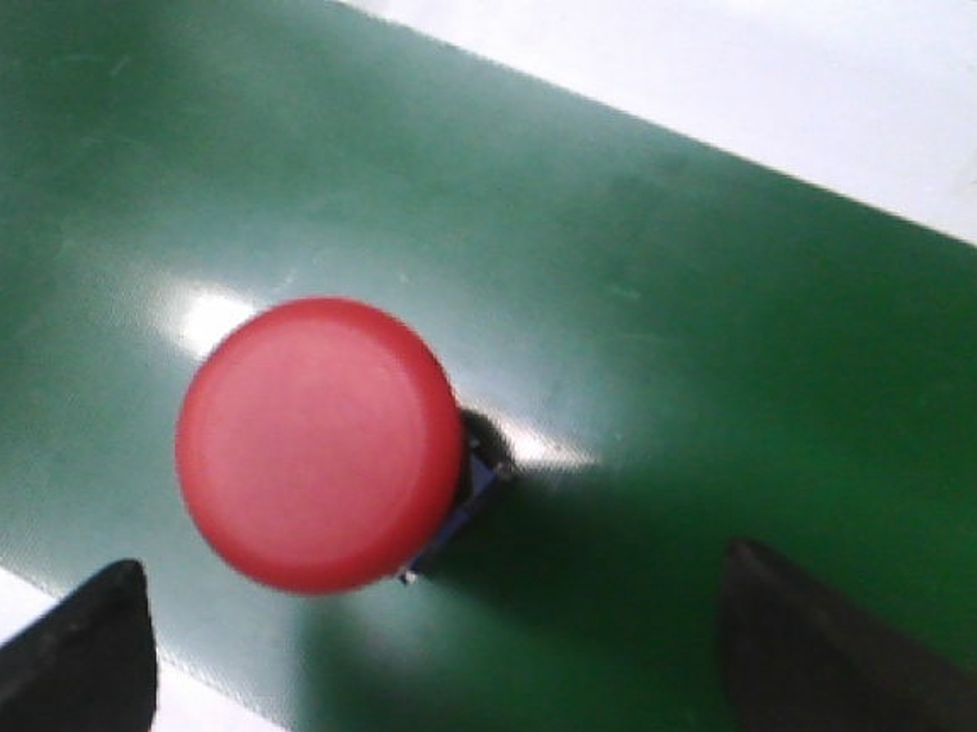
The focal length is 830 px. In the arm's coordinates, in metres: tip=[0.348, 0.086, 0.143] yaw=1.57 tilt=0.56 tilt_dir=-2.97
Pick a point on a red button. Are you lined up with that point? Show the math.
Red button: pixel (321, 432)
Going straight down, the gripper lands at: (478, 595)
Offset right in the picture ≈ -0.009 m
Offset up in the picture ≈ 0.021 m
Picture right, in the arm's axes = (cos(yaw), sin(yaw)) = (cos(1.57), sin(1.57)) = (0.001, 1.000)
Picture up, in the arm's axes = (-sin(yaw), cos(yaw)) = (-1.000, 0.001)
Move = offset right · picture right + offset up · picture up = -0.009 · (0.001, 1.000) + 0.021 · (-1.000, 0.001) = (-0.021, -0.009) m
Target = tip + move = (0.348, 0.086) + (-0.021, -0.009) = (0.327, 0.077) m
Length of the move = √((-0.021)² + (-0.009)²) = 0.023 m
Lined up (within 0.02 m)? 0.023 ≥ 0.02, so no
